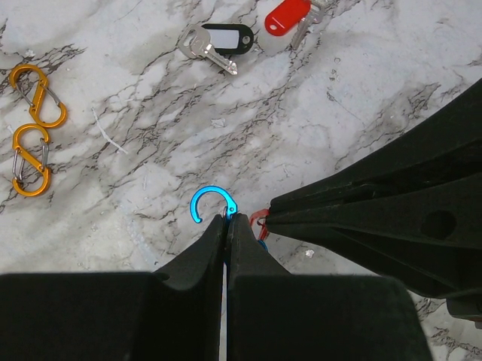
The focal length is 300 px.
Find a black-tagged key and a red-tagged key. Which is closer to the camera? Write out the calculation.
Black-tagged key: at (231, 39), depth ≈ 22.8 cm
Red-tagged key: at (290, 11), depth ≈ 25.2 cm
Compare the depths: 22.8 < 25.2
Answer: black-tagged key
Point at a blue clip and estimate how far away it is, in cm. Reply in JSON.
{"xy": [231, 210], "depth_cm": 14.5}
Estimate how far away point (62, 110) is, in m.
0.209
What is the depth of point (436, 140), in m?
0.088
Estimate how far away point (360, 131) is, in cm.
25.0
